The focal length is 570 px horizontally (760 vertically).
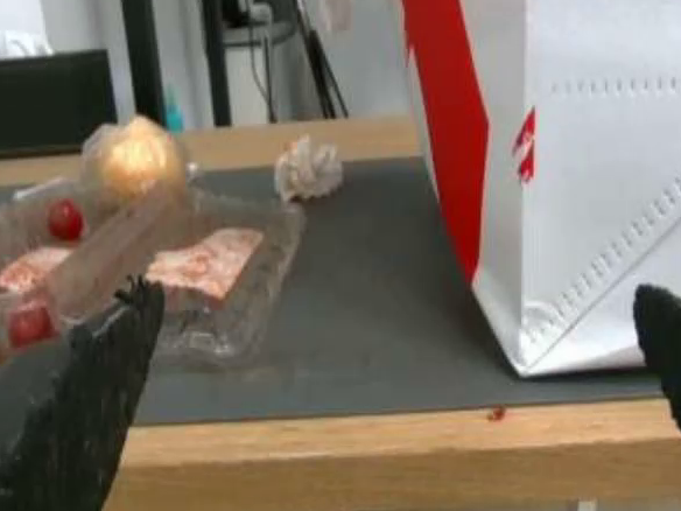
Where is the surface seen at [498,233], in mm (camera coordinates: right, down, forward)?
(72, -7, 256)

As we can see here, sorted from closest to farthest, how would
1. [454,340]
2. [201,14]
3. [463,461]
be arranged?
[463,461]
[454,340]
[201,14]

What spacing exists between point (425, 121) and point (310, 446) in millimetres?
146

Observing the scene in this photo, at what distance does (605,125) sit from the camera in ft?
0.745

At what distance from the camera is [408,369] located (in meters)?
0.268

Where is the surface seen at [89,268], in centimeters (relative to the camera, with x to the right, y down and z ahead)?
(-15.3, 0.7, 34.9)

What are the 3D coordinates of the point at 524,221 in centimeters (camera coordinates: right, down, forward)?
(7.8, -1.1, 24.1)

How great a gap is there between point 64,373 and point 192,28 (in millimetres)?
1590

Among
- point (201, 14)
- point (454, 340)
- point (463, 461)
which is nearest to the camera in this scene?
point (463, 461)

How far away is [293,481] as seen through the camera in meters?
0.229

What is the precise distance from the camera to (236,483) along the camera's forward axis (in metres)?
0.230

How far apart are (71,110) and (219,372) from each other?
0.644 m

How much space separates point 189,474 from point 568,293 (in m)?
0.169

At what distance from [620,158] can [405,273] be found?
0.520 ft

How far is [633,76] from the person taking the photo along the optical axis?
0.730 ft

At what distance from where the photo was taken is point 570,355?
0.243 metres

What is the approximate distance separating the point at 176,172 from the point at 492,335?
0.351 m

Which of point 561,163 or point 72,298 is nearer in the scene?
point 561,163

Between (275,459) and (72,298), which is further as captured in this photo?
(72,298)

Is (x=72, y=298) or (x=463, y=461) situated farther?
(x=72, y=298)

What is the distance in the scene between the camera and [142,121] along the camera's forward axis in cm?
52.9

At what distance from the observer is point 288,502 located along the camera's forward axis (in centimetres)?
23.0

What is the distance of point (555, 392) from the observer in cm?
24.2
